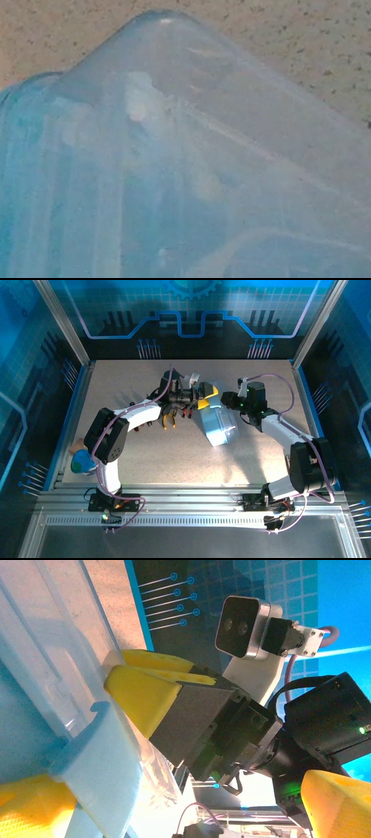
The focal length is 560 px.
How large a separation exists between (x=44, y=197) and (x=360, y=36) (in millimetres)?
234

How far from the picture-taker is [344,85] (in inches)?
11.65

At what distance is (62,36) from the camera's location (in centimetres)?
46.3

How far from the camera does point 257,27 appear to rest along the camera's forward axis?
1.146 ft

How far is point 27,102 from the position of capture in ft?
0.416

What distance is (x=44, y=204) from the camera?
0.114 meters

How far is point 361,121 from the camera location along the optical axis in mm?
279

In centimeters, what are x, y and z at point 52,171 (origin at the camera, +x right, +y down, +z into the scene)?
(-2.8, 0.7, 11.7)

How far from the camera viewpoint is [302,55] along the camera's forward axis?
12.62 inches

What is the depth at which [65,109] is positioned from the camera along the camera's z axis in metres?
0.122

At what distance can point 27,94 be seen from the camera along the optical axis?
5.04 inches

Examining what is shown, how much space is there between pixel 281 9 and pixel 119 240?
26.7 cm

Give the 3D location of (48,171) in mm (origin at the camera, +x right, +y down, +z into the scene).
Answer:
(-29, 7, 117)

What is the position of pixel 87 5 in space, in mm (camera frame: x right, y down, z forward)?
(-79, -106, 464)
